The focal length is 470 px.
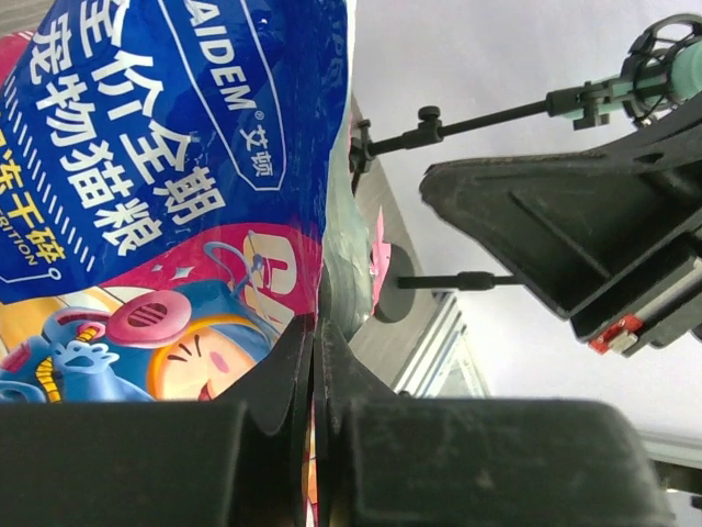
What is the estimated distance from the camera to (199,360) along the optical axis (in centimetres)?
18.3

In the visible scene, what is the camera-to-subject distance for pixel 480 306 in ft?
2.70

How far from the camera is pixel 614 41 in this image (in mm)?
521

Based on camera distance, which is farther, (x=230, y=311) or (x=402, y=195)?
(x=402, y=195)

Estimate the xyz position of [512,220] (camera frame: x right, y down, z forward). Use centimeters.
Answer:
(6.5, -1.7, 19.6)

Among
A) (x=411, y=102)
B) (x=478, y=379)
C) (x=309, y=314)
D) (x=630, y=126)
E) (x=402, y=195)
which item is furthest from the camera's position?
(x=478, y=379)

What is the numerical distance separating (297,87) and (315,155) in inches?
0.69

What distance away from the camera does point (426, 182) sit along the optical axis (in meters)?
0.20

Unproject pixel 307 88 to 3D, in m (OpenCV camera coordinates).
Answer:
(-0.011, -0.043, 0.117)

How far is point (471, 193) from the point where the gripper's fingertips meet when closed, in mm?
90

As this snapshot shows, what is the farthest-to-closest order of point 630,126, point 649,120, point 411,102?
point 411,102, point 630,126, point 649,120

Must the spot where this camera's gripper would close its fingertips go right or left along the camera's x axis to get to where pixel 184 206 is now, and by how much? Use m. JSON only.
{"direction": "left", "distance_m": 0.041}

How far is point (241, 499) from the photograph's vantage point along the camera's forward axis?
0.04 m

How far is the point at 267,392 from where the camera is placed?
82 mm

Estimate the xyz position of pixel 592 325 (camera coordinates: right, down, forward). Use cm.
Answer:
(9.3, 2.4, 18.9)

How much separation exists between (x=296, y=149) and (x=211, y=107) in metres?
0.03

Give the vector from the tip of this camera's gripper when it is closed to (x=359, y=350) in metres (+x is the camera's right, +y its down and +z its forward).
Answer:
(0.023, 0.094, 0.467)

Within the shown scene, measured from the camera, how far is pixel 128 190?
0.15m

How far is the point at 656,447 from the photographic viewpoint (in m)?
0.78

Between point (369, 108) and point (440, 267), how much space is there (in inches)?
10.80

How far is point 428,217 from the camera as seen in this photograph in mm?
728

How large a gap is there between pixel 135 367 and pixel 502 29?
0.56 metres

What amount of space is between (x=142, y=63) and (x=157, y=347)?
106 millimetres

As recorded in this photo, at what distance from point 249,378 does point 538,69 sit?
1.943ft

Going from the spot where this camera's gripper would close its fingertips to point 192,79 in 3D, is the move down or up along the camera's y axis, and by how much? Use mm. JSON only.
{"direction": "up", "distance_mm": 70}

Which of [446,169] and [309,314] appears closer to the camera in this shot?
[309,314]

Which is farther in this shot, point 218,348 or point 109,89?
point 218,348
